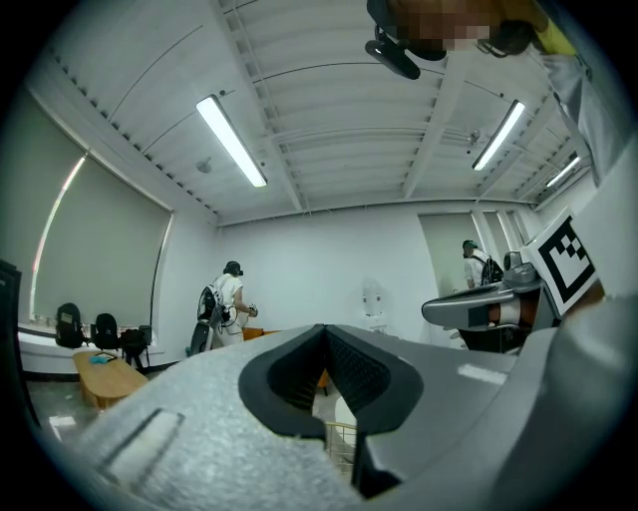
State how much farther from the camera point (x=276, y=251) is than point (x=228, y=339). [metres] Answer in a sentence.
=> Along the optical axis, point (x=276, y=251) is offset behind point (x=228, y=339) by 1.33 m.
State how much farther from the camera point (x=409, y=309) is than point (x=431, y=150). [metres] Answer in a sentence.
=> Along the optical axis, point (x=409, y=309) is offset behind point (x=431, y=150) by 0.62 m.
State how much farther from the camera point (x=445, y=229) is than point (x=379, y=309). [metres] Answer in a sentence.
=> Along the optical axis, point (x=445, y=229) is offset behind point (x=379, y=309) by 0.48 m.
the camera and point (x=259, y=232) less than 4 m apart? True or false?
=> true
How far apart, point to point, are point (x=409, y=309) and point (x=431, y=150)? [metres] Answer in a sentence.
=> distance from point (x=409, y=309) to point (x=431, y=150) is roughly 2.27 m
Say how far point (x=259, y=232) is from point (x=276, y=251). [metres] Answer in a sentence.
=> A string stretched from point (x=259, y=232) to point (x=276, y=251) would measure 0.60 m.
